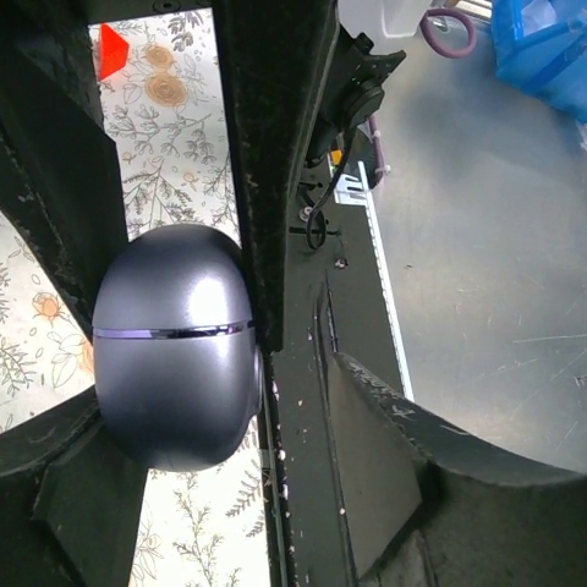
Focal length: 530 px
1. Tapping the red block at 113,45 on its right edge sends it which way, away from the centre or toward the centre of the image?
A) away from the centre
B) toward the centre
A)
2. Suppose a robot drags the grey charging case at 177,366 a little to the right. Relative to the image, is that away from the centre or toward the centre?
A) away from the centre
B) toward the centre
B)
